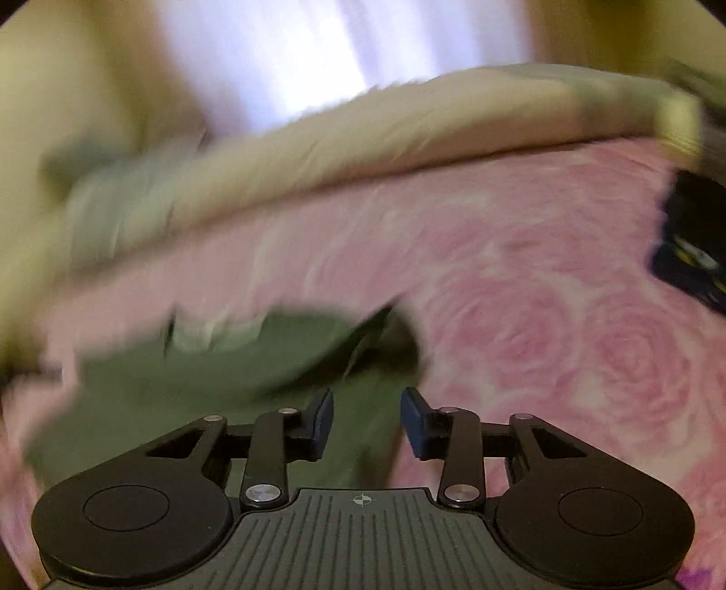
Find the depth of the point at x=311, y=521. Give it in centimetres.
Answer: around 5.1 cm
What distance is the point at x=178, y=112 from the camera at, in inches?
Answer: around 58.4 in
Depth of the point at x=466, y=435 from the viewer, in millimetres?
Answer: around 82 mm
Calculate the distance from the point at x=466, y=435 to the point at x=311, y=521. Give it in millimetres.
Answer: around 47 mm
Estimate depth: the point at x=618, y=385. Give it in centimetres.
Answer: around 17.5 cm
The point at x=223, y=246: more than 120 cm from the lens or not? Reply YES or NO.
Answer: NO
